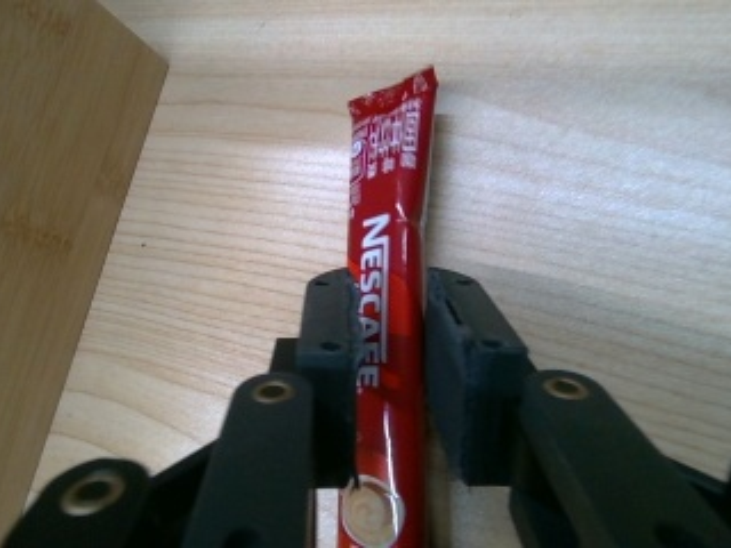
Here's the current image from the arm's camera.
Query: Can you tell how far pixel (37, 341) is from the camera? Tell me briefly.
Result: Its depth is about 144 millimetres.
Query: Can you estimate how far pixel (37, 341) is from pixel (343, 286)? Tell me briefly.
Result: It's about 109 millimetres.
Query: what is distance between pixel (537, 259) and pixel (298, 44)
Tell me briefly.
Result: 98 millimetres
Query: What depth would a depth sensor at the camera report for pixel (298, 44)? Tell me briefly.
Result: The camera is 152 millimetres from pixel (298, 44).
